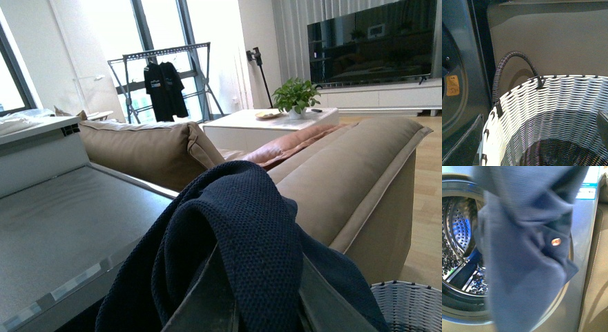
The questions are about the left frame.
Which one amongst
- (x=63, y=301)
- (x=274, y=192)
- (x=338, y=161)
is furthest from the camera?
(x=338, y=161)

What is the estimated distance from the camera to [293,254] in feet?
0.218

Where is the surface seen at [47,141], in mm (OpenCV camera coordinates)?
(-407, -67, 645)

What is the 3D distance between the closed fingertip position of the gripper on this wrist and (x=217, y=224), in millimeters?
35

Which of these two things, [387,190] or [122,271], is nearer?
[122,271]

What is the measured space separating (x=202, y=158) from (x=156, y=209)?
14.86 inches

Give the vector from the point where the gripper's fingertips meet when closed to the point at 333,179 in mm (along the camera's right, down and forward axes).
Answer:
(261, 3, 557)

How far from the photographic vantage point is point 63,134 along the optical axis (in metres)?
0.674

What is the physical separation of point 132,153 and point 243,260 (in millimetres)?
812

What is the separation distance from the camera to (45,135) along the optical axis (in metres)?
0.642

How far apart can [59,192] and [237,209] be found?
558 millimetres

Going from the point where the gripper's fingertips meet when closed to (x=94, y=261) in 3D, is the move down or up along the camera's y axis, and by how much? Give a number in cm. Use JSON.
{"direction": "down", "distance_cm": 7.8}

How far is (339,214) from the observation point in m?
0.596

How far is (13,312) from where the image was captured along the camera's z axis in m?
0.239

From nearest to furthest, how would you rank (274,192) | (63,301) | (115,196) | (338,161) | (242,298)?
(242,298) < (274,192) < (63,301) < (115,196) < (338,161)

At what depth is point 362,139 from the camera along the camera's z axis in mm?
841

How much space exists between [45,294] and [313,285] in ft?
0.933

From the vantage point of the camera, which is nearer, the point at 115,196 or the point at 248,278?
the point at 248,278

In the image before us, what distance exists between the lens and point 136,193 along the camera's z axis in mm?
443

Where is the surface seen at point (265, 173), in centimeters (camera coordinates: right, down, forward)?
(1.4, 0.1, 8.8)

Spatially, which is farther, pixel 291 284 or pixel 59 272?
pixel 59 272

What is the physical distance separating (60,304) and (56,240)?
0.463 feet

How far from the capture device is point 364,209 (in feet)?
2.152

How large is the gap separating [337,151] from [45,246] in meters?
0.717

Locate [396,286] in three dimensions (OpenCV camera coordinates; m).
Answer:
(0.458, 0.302, 0.710)

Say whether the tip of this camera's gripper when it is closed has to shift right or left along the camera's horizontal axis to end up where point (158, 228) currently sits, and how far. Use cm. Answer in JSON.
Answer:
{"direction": "left", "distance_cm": 3.3}

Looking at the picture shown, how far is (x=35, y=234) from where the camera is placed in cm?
38.1
